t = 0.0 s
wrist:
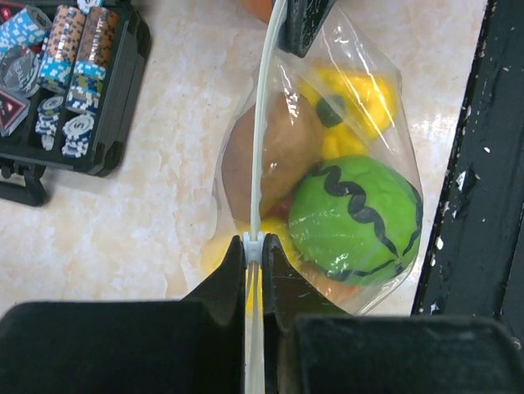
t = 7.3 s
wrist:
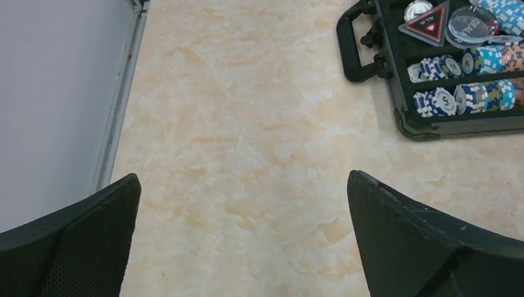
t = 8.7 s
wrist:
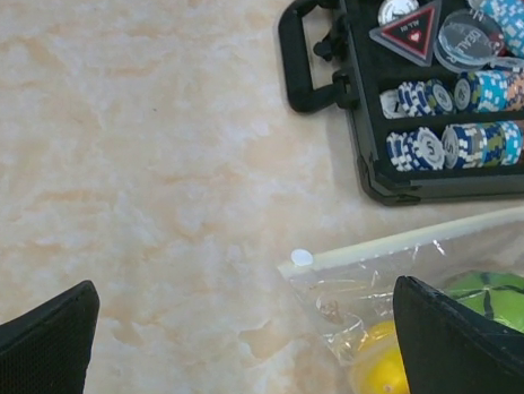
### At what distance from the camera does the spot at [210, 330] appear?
40.0cm

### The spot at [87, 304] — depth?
13.1cm

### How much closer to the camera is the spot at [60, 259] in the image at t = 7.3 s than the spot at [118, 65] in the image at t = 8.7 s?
42.9cm

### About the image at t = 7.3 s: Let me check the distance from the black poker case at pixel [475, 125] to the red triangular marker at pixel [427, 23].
16.1cm

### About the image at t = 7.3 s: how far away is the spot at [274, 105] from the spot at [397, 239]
43.5cm

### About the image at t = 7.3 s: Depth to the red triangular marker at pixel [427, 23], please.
48.8cm

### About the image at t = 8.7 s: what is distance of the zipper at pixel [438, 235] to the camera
38.3cm

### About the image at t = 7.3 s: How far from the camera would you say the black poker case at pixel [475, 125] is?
43.2cm

